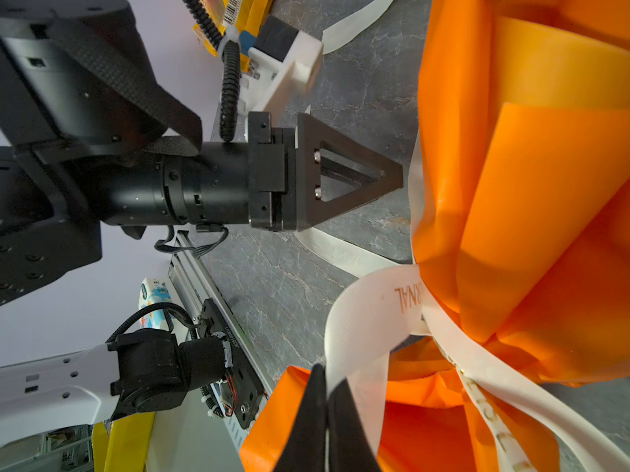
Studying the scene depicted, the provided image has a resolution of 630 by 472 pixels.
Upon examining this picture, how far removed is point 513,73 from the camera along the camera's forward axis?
104 mm

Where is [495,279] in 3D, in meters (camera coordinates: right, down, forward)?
(0.071, 0.016, 0.102)

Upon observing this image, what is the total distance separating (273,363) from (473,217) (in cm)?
32.0

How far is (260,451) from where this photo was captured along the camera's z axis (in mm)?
183

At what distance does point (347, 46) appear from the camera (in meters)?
0.28

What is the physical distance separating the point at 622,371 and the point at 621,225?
54 mm

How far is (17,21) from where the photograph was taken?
0.314ft

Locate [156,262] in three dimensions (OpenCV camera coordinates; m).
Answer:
(-0.366, 0.057, 0.633)

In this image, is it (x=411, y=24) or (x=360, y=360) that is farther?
(x=411, y=24)

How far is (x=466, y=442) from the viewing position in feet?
0.47

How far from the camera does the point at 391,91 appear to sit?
9.32 inches

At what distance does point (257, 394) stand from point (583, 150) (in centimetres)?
39.2

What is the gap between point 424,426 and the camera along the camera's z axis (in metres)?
0.15

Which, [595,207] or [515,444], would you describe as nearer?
[595,207]

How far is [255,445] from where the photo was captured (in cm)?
18.7

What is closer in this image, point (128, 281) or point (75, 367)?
point (75, 367)

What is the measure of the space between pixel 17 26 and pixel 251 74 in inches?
4.47
